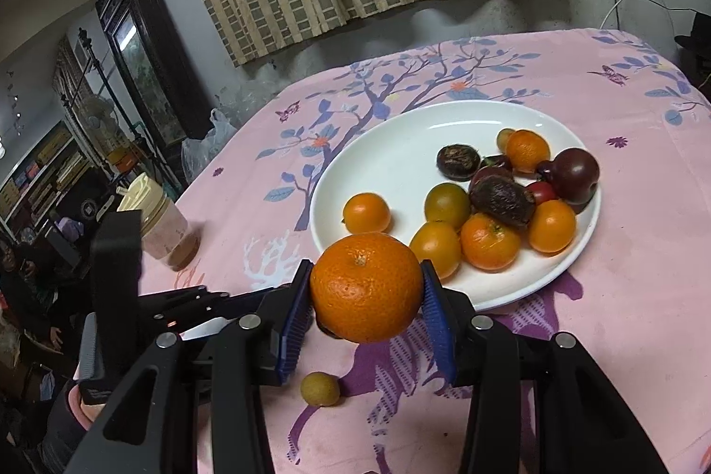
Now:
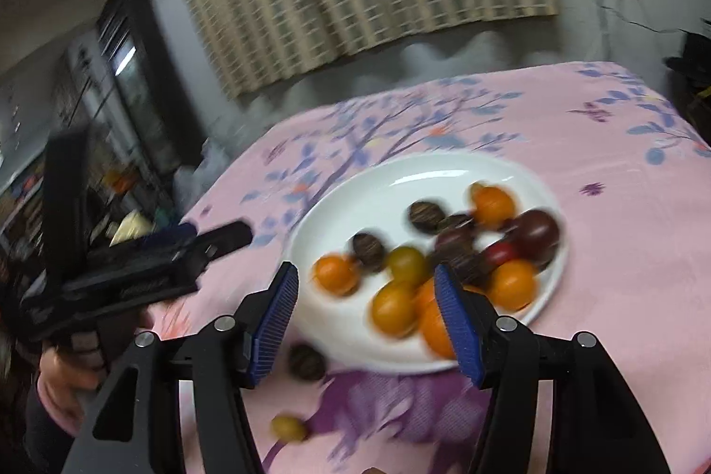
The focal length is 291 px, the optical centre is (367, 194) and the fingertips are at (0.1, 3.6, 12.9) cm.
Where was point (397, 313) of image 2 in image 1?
[440, 253]
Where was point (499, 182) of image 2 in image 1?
[530, 128]
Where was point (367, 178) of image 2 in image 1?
[393, 126]
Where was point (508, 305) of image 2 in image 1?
[548, 247]
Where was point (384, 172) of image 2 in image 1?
[412, 119]
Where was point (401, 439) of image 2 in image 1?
[448, 393]
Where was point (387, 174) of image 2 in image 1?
[414, 122]
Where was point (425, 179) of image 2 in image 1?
[454, 126]
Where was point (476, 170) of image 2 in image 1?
[506, 117]
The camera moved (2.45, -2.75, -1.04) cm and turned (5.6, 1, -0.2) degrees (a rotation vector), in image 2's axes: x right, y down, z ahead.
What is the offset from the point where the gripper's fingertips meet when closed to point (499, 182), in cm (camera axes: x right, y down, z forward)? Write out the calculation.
Match in image 1: (530, 128)
Lens distortion: too large to triangulate
Estimated depth: about 27.9 cm
Right of the camera: about 13.7 cm
Down from the camera: about -1.2 cm
Offset = (right, down, depth) - fingertips = (13.7, -1.2, 27.9) - (0.1, 3.6, 12.9) = (13.6, -4.8, 15.0) cm
Between the fingers? no
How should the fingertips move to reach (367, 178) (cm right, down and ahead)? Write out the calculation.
Match in image 1: (393, 126)
Lens distortion: too large to triangulate
Estimated depth: about 35.3 cm
Right of the camera = (x - centre x) * depth / focal length = (367 - 367) * 35.3 / 291 = 0.0 cm
Down from the camera = (y - centre y) * depth / focal length = (178 - 194) * 35.3 / 291 = -1.9 cm
Offset = (right, down, depth) - fingertips = (0.0, -1.9, 35.3) - (0.1, 3.6, 12.9) = (-0.1, -5.5, 22.4) cm
Between the fingers? no
